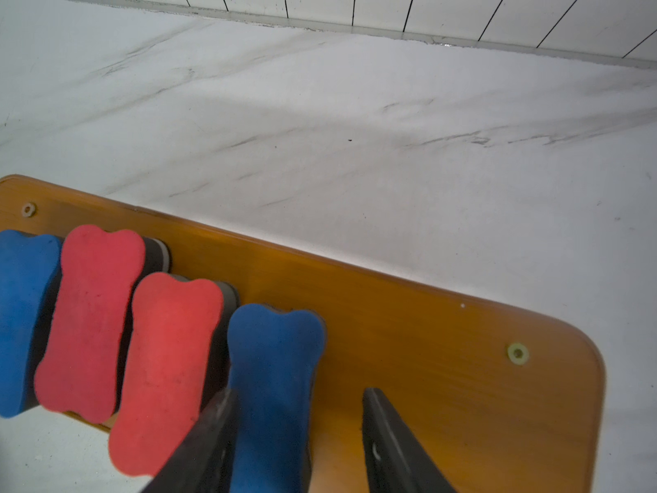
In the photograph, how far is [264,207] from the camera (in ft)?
0.92

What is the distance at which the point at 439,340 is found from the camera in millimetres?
119

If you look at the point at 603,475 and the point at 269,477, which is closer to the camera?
the point at 269,477

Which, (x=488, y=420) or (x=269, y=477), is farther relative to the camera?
(x=488, y=420)

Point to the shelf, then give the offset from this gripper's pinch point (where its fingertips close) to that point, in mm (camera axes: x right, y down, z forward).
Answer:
(428, 342), offset (50, -14, 24)

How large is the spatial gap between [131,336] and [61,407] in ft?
0.12

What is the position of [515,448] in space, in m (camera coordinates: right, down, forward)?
(0.071, 0.072, 0.114)

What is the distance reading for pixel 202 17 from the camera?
31.7cm

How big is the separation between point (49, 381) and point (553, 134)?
406mm

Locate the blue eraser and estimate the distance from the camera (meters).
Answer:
[274, 354], 0.097 meters

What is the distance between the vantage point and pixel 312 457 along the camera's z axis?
113mm

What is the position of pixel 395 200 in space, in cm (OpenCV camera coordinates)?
(6.3, -4.2, 28.0)

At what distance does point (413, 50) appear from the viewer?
307 mm

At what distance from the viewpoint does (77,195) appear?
134 mm

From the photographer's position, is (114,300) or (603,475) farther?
(603,475)

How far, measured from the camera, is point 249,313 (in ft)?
0.33

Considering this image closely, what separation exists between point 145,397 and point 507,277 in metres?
0.29

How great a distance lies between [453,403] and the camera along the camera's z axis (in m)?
0.12

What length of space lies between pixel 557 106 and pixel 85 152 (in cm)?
50.5
